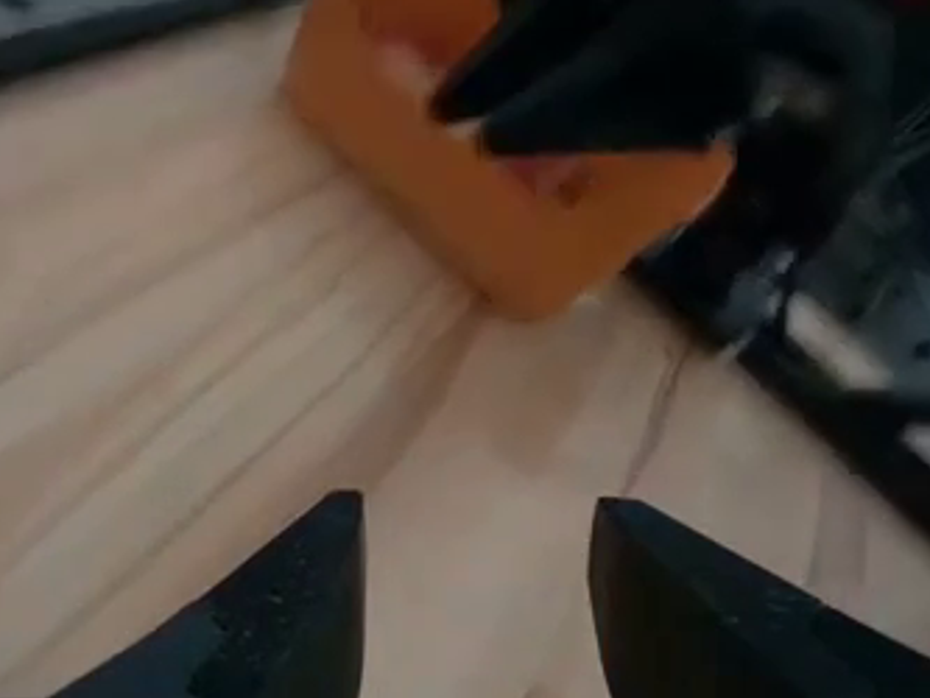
**How far forward of the tool tip is the orange bin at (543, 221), along the tool axis (centimetres)? Tell me briefly.**
41.7 centimetres.

**On which side, left or right, of the fingers is the orange bin? Tell me briefly.**
Confirmed: right.

